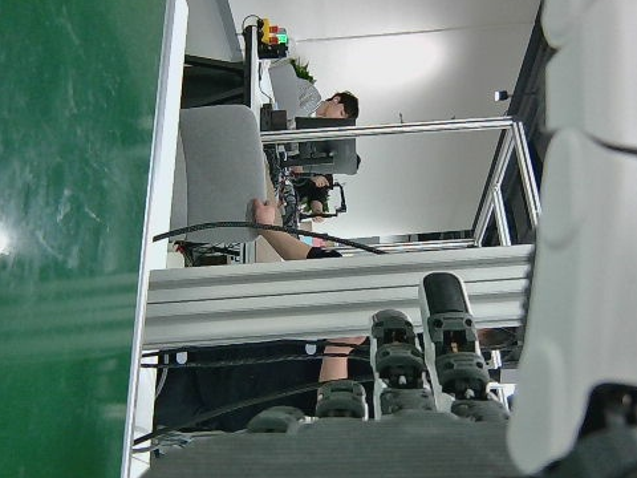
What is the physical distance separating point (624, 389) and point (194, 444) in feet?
0.185

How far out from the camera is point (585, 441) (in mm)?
60

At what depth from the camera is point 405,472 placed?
0.076 m

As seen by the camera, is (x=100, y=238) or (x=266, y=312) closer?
(x=100, y=238)

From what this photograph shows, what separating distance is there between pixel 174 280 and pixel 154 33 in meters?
0.189

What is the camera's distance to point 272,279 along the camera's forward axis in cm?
48.7

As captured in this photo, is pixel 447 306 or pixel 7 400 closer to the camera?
pixel 7 400

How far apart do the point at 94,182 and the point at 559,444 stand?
25.0cm

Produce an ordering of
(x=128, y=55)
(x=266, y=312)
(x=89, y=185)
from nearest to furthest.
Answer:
(x=89, y=185) < (x=128, y=55) < (x=266, y=312)

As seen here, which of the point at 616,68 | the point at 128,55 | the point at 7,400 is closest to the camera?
the point at 616,68

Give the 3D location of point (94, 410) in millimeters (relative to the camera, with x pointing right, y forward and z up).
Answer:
(-93, 259, -72)

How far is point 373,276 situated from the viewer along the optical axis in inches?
18.90

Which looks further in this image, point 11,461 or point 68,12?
point 68,12

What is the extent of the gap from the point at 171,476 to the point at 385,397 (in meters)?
0.138

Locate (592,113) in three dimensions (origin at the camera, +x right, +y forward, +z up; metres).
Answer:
(0.030, 0.066, 0.014)

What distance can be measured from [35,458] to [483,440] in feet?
0.576

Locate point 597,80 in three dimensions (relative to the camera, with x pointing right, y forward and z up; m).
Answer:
(0.031, 0.067, 0.017)

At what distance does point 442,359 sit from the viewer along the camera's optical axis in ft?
0.665

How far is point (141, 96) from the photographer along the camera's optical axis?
35.5 cm

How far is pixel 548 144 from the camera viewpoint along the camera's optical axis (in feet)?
0.247

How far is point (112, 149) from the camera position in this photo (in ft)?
0.982

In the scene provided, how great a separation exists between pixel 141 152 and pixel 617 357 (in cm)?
31.9

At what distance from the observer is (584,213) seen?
0.064 m
